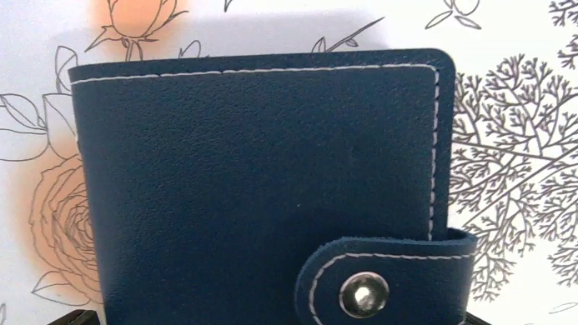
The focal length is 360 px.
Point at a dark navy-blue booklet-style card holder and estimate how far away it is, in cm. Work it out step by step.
Position in the image: (284, 262)
Opposite edges: (95, 238), (446, 223)
Size in pixels = √((446 − 95)² + (238 − 223)²) = 351 px
Actual size ≈ 7.4 cm
Distance from the camera = focal length × actual size ÷ size in pixels = 360 × 7.4 ÷ 351 = 7.6 cm
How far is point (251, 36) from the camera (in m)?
0.084
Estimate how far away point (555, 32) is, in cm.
8.2
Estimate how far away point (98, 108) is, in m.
0.072
